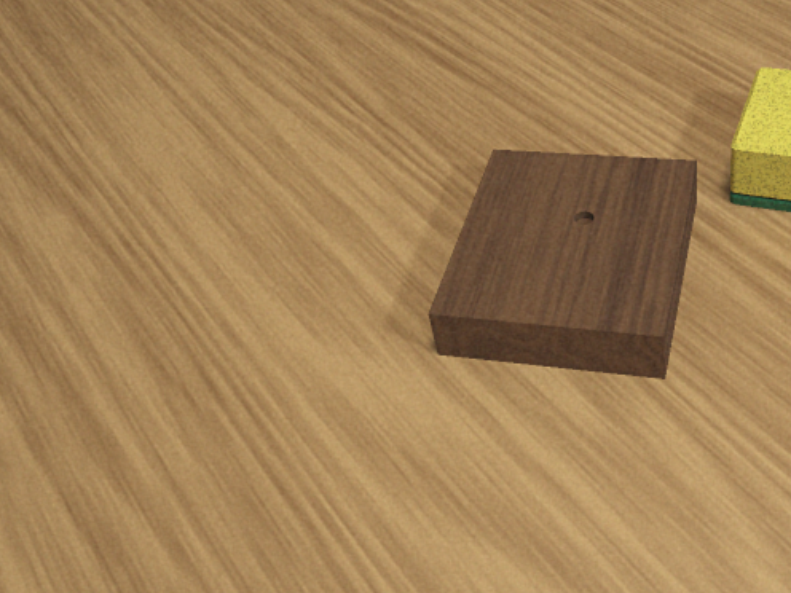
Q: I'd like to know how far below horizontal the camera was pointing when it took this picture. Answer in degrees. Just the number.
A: 43
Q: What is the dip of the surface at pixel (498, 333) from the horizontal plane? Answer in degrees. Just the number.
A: 90
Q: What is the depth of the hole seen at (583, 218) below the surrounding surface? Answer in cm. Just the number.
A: 0.4
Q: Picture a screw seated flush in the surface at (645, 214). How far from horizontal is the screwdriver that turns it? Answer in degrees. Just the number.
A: 90
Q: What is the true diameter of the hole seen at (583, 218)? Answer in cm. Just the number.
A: 0.9
